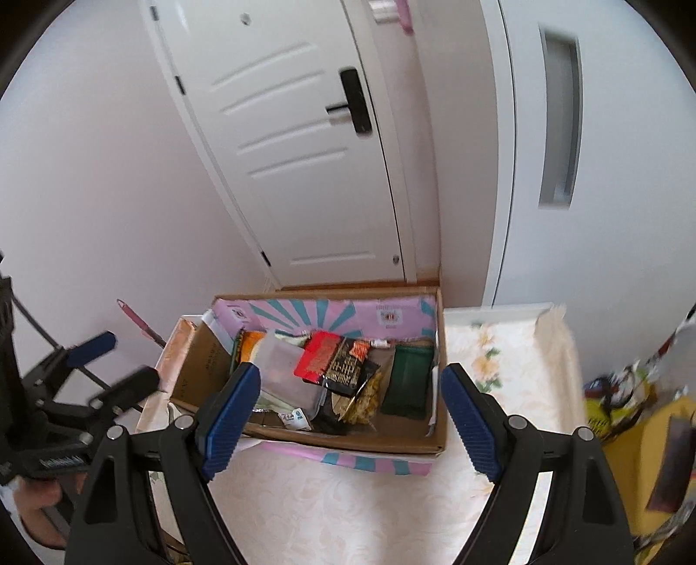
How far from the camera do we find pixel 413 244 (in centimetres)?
126.1

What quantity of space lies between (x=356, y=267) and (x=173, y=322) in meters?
0.950

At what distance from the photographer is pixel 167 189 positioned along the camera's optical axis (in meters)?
0.843

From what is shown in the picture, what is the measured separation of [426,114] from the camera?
2.540 feet

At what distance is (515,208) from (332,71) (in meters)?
0.873

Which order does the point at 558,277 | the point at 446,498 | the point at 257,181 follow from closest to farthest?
the point at 446,498
the point at 558,277
the point at 257,181

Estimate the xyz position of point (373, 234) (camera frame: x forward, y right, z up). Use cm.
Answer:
(124.9, 11.9, 29.9)

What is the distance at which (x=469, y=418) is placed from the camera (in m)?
0.082

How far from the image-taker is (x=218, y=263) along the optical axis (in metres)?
1.178

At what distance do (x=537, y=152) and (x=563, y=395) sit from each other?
27.0 cm

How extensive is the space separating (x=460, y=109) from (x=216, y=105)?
40.69 inches

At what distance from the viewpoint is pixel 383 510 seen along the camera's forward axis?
221mm

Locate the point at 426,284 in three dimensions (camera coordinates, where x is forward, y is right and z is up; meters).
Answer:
(1.393, 0.421, 0.070)

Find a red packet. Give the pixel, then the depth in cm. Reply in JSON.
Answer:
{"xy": [320, 359], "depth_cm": 29.0}

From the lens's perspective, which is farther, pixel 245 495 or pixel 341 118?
pixel 341 118

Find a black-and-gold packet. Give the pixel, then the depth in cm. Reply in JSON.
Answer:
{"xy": [348, 370], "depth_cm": 28.3}

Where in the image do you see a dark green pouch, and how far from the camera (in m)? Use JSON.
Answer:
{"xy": [409, 378], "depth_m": 0.310}

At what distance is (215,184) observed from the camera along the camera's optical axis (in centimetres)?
110.1

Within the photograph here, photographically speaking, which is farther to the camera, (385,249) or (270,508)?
(385,249)

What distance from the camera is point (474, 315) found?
32.8 cm
